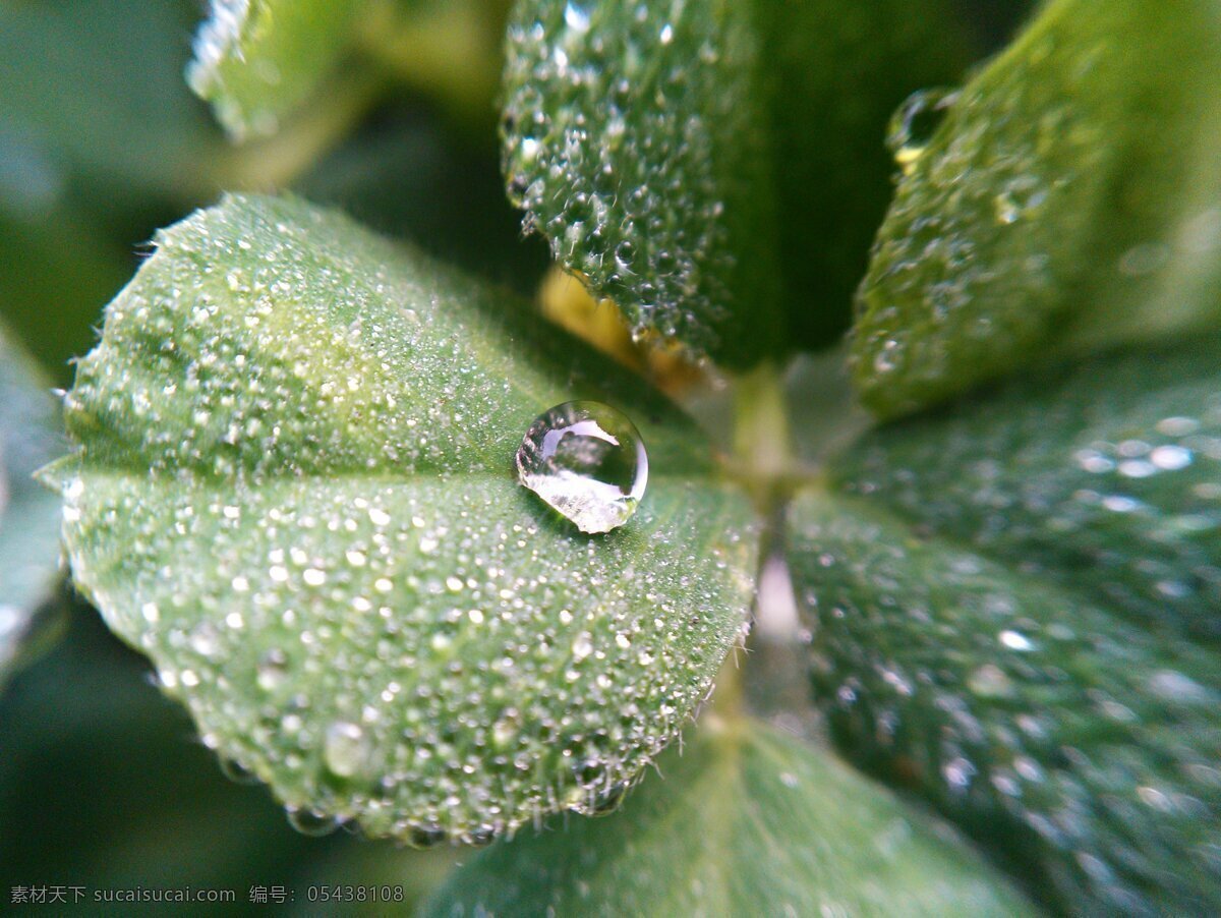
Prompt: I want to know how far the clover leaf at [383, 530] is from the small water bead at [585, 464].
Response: About 5 mm.

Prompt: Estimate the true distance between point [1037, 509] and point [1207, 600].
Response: About 4 mm apart.

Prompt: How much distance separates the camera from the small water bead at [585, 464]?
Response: That's 28 mm.

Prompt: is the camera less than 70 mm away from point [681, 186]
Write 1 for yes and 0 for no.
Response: 1

